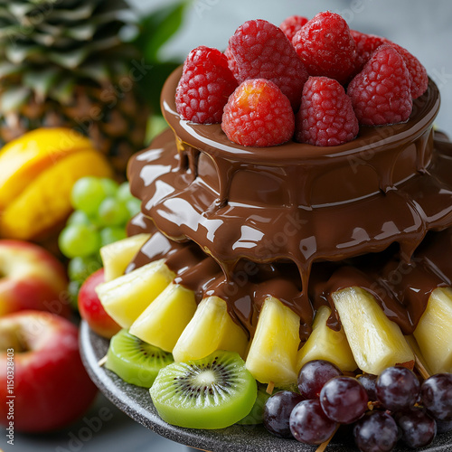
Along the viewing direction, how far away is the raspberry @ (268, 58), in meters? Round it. Maybe 0.40 meters.
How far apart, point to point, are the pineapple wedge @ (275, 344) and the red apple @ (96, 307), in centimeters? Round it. Straight line: 12 centimeters.
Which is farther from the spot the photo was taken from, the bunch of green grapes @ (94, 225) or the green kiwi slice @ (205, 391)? The bunch of green grapes is more distant.
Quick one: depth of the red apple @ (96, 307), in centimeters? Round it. Looks like 49 centimeters.
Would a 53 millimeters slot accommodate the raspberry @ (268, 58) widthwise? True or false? True
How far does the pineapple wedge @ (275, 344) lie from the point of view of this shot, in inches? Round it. It's 16 inches away.
